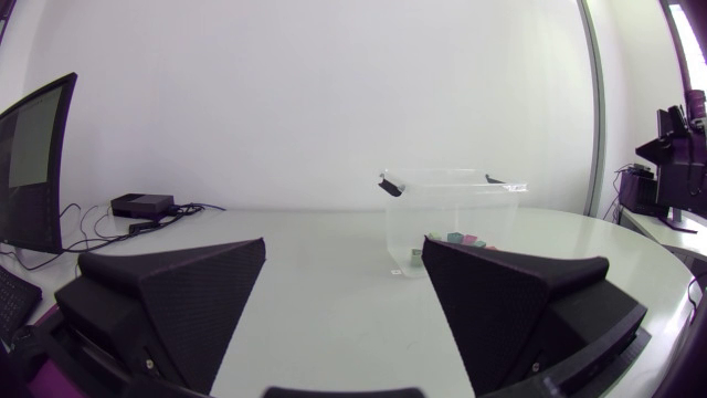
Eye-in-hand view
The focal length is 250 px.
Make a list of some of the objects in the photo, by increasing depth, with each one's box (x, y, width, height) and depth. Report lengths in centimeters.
1. clear plastic bin: [381, 169, 146, 107], 38.9 cm
2. small colored block: [447, 232, 17, 11], 40.5 cm

